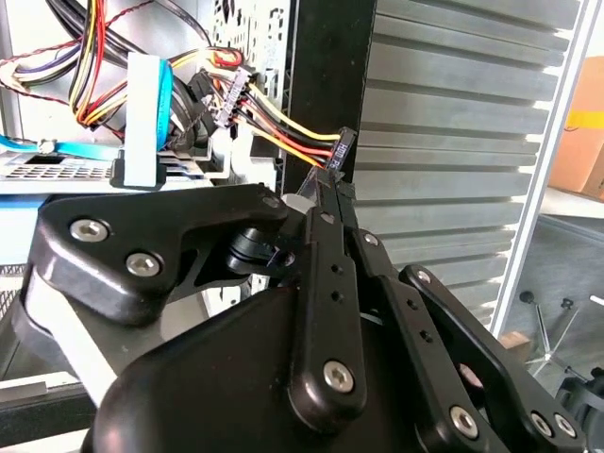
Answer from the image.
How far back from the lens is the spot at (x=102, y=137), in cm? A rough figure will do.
28 centimeters
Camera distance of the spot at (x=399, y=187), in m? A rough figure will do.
0.41 meters
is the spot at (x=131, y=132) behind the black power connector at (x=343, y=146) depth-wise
nope
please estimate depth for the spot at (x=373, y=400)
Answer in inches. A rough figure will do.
3 inches
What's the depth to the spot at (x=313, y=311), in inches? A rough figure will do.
3 inches
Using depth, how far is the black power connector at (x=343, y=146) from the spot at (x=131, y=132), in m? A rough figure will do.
0.08 meters
